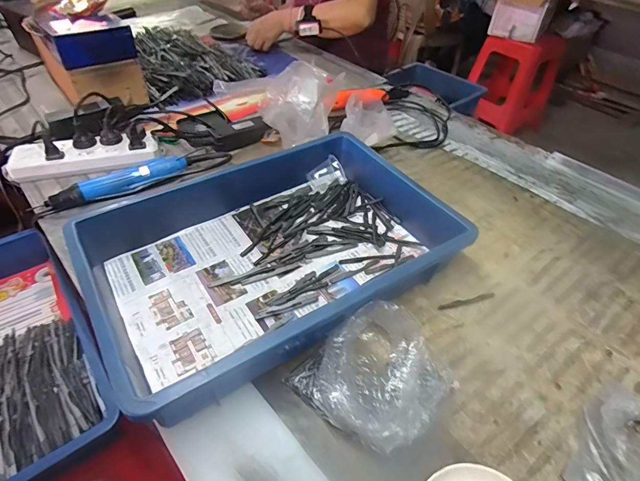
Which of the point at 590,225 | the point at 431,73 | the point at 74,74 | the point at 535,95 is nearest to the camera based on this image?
the point at 590,225

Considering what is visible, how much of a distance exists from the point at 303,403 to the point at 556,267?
0.41m

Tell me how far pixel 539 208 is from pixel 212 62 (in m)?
0.77

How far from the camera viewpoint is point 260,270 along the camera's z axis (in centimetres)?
49.5

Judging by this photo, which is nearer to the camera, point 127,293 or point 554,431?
point 554,431

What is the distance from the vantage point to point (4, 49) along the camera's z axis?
37.89 inches

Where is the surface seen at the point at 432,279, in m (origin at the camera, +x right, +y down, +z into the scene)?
(0.151, 0.052, 0.503)

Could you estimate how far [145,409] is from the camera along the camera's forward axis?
29.1 cm

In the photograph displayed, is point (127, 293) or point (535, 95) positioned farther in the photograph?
point (535, 95)

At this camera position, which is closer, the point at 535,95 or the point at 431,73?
the point at 431,73

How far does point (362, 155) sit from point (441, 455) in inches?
17.46

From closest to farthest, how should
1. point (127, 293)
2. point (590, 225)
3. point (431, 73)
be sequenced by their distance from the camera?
point (127, 293)
point (590, 225)
point (431, 73)

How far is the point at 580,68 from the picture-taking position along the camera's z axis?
2303 mm

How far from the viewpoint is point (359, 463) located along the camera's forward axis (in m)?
0.35

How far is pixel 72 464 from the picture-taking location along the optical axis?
0.46m

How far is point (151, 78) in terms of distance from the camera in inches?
32.07

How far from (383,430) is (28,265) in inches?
27.05

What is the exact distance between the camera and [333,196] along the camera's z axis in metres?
0.61

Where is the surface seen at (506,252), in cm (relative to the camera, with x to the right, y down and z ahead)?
(27.7, 1.8, 55.4)

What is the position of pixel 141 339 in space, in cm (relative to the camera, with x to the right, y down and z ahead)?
(-19.9, 11.0, 41.7)

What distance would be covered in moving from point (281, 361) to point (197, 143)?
456 millimetres

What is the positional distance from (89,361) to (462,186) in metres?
0.64

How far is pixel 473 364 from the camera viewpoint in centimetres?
42.6
